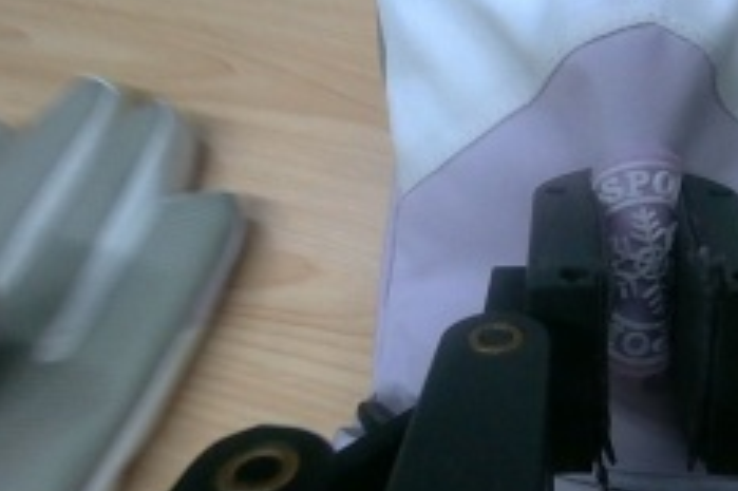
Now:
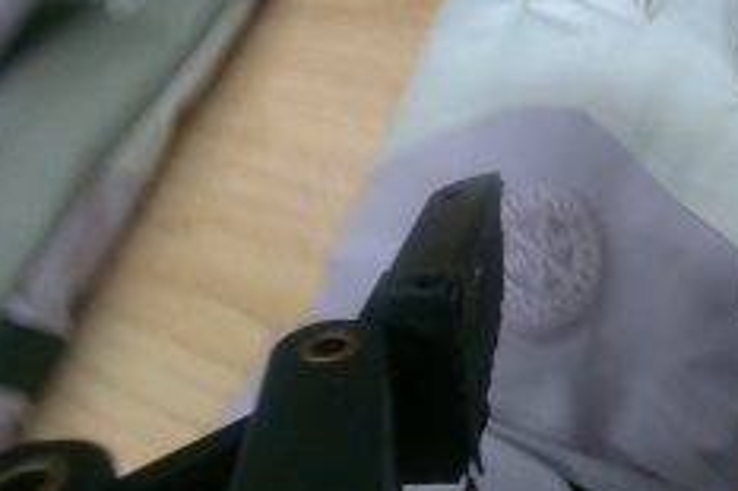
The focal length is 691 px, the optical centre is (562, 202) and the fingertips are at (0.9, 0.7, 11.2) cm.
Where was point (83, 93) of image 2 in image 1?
[8, 485]
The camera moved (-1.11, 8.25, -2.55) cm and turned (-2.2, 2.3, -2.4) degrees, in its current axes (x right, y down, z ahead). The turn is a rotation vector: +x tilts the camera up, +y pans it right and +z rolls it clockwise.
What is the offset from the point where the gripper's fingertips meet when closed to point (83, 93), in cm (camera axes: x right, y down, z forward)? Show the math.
Same point in image 1: (8, 485)
Lens distortion: small
Corrected for the turn = (8, 485) rotated by (2.2, -2.3, 2.4) degrees = (-42, 439)
Disparity in y = 439 - 93 = 346 px
Pixels from centre = 439 - 202 = 237 px
Depth = (focal length * move down - pixels from centre * move ahead) / disparity = (691 * 8.25 - 237 * (-2.55)) / 346 = (5700.75 - (-604.35)) / 346 = 6305.1 / 346 = 18.2 cm
Right of the camera = (x - centre x) * depth / focal length = (83 - 562) * 18.2 / 691 = -12.6 cm
Down from the camera = (y - centre y) * depth / focal length = (93 - 202) * 18.2 / 691 = -2.9 cm
Offset = (right, down, depth) - fingertips = (-12.6, -2.9, 18.2) - (0.9, 0.7, 11.2) = (-13.5, -3.6, 7.0) cm
Would the fingertips close on that exact spot? no
